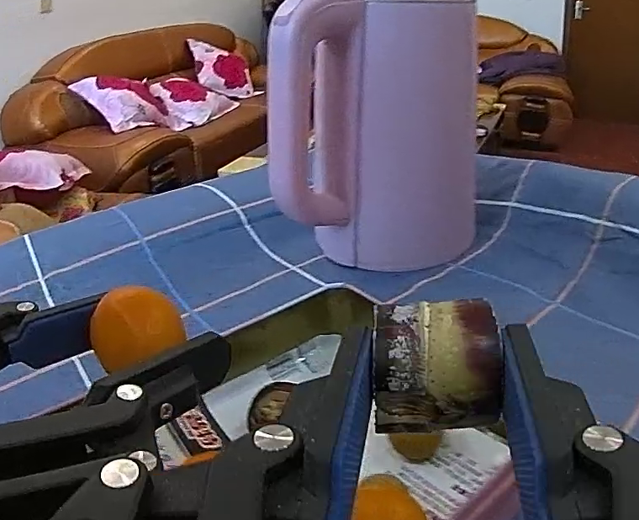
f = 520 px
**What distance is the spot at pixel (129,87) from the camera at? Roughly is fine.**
225 cm

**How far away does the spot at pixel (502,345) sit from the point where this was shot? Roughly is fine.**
11 cm

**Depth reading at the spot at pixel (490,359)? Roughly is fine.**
11 cm

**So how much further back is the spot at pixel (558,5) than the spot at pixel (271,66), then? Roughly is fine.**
312 cm

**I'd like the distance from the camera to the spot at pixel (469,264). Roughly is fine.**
39 cm

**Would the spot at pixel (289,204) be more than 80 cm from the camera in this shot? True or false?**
false

